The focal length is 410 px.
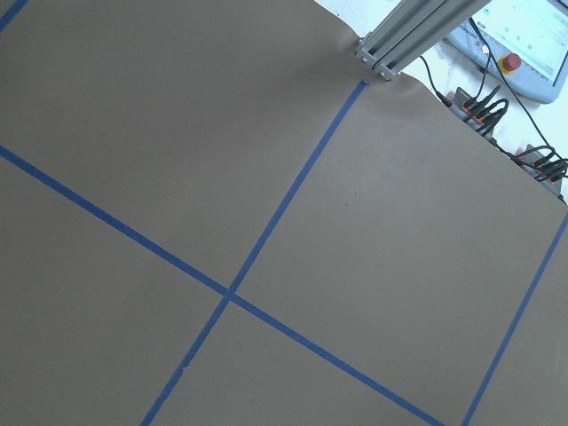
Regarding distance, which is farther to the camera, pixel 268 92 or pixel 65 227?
pixel 268 92

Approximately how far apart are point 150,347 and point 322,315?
0.722 feet

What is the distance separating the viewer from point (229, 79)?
54.1 cm

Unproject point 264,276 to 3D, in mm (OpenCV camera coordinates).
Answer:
(-26, 79, 535)

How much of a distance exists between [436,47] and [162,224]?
0.569 m

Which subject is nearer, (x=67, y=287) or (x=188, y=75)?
(x=67, y=287)

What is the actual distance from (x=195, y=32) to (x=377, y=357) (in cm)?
49.6

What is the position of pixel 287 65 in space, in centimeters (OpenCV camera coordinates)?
(0.4, -20.5, 56.2)

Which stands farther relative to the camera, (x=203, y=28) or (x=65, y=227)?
(x=203, y=28)

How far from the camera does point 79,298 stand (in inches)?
18.88

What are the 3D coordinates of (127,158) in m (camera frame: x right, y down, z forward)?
(-0.192, -0.070, 0.504)

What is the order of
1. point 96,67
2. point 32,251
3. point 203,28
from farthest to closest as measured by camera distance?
1. point 203,28
2. point 96,67
3. point 32,251

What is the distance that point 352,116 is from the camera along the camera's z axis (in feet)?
1.907

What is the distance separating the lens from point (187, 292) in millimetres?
510

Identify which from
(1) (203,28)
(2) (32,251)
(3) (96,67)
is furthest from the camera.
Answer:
(1) (203,28)

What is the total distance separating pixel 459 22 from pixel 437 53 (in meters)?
0.313

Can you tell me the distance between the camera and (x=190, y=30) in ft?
1.750

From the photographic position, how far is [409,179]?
1.957 feet

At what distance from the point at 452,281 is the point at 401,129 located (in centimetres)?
23.4

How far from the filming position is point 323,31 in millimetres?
578

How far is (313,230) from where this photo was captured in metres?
0.556

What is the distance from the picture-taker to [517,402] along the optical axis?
0.616 m

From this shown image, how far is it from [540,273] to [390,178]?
0.290 metres
